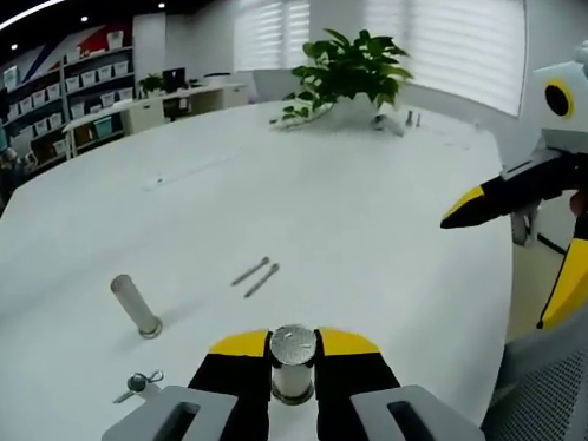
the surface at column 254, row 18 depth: 280.4cm.
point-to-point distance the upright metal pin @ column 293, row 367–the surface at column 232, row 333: 12.9cm.
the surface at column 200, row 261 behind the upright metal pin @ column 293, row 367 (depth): 18.3cm.
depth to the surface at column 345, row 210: 36.3cm.
